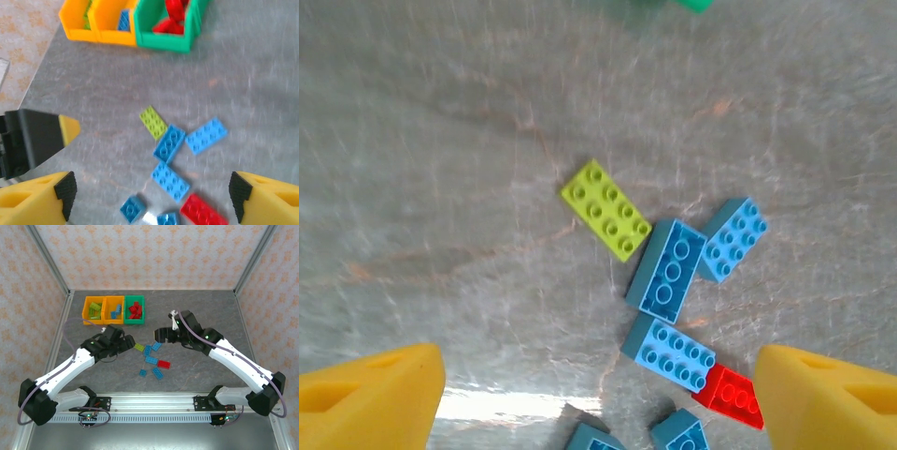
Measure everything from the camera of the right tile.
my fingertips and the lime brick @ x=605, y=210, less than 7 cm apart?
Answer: no
